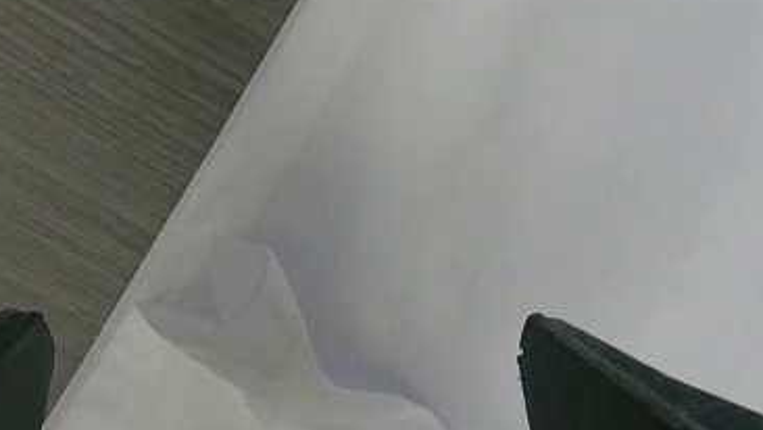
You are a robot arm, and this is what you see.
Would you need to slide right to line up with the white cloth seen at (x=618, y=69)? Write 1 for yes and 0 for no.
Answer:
1
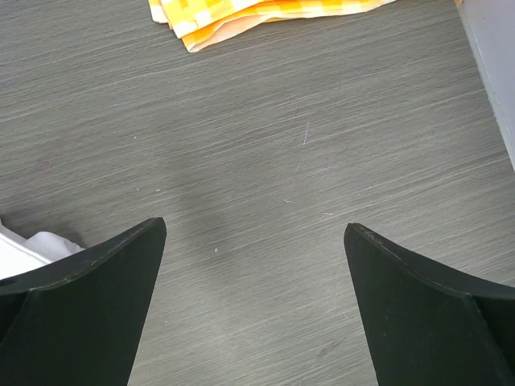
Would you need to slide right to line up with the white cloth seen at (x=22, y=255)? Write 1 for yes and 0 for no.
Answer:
0
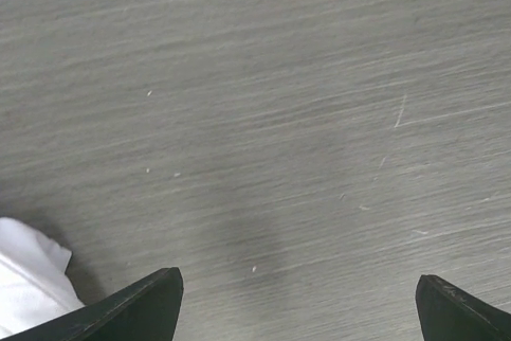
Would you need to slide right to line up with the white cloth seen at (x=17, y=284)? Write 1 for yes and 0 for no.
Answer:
0
